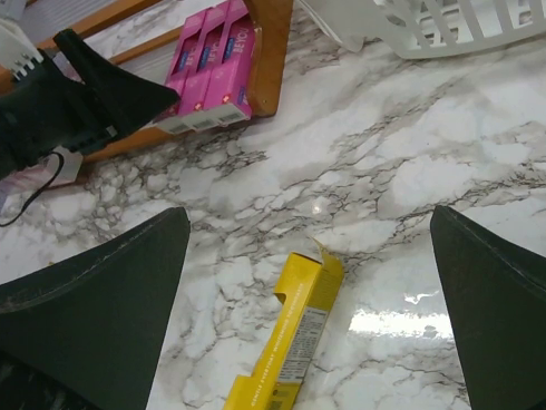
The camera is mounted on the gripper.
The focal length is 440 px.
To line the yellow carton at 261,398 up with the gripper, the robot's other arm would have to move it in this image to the right.
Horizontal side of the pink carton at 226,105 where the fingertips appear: right
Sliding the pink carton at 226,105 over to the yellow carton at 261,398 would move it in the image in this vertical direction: down.
